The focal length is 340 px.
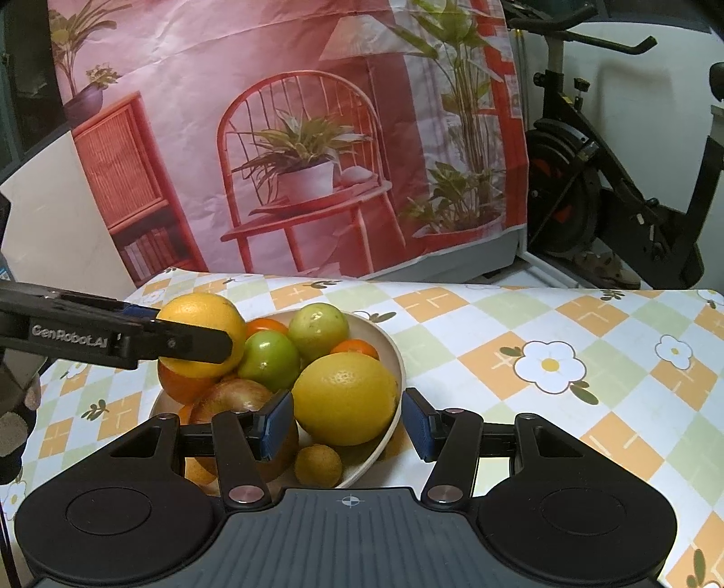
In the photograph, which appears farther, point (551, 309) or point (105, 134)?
point (105, 134)

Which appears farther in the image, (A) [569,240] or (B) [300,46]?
(A) [569,240]

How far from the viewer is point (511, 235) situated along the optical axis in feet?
3.51

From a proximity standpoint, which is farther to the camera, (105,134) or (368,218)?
(368,218)

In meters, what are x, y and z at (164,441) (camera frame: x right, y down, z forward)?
(-0.046, 0.032, 0.072)

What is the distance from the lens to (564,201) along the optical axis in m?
0.90

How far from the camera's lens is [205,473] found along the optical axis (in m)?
0.17

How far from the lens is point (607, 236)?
83.3cm

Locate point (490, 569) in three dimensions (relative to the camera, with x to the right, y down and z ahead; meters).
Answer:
(0.021, 0.038, 0.036)

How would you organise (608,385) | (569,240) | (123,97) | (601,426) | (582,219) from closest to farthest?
1. (601,426)
2. (608,385)
3. (123,97)
4. (582,219)
5. (569,240)

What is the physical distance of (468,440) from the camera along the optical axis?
0.256ft

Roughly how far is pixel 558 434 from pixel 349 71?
0.86m

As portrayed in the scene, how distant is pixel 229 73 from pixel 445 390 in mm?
783

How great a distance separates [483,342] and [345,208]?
2.226ft

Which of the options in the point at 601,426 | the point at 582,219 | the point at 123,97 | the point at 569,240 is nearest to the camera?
the point at 601,426

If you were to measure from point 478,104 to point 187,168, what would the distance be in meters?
0.81

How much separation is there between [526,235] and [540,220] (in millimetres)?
88

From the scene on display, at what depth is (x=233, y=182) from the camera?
2.399ft

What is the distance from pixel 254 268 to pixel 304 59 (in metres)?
0.56

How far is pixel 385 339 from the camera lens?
240mm

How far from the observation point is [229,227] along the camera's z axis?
30.85 inches

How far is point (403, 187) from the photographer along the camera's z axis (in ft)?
2.84

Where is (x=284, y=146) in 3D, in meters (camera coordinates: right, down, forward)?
(-0.149, -0.404, 0.724)
